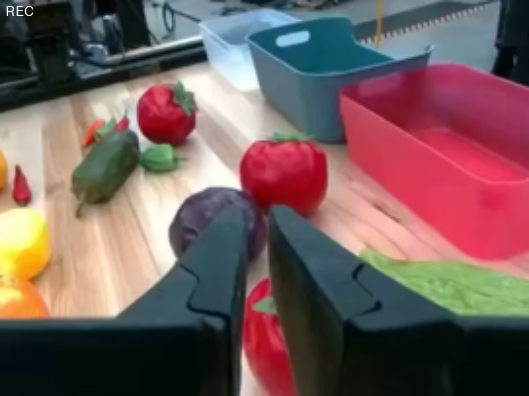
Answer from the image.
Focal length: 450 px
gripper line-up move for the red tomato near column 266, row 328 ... 0.012 m right, 0.090 m down
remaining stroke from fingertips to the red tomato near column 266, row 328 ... 0.065 m
